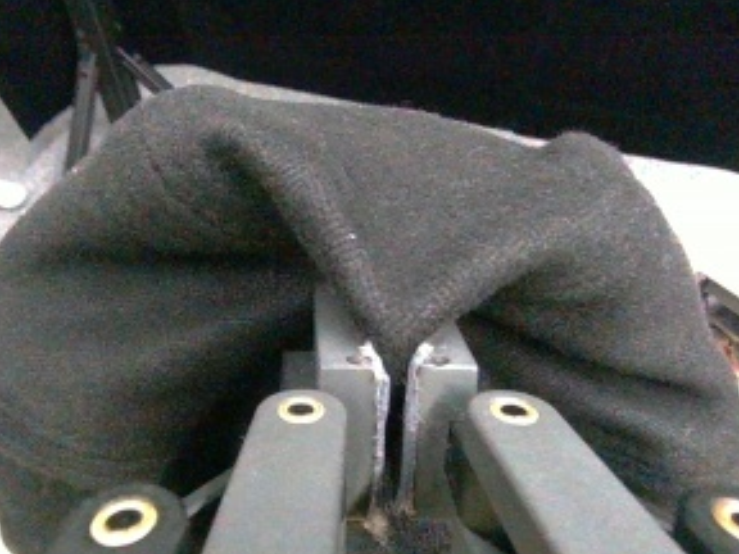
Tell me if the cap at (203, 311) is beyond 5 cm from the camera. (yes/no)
Yes
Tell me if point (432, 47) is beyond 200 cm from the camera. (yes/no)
No
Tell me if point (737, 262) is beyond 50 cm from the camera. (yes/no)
No
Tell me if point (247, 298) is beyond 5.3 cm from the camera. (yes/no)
Yes
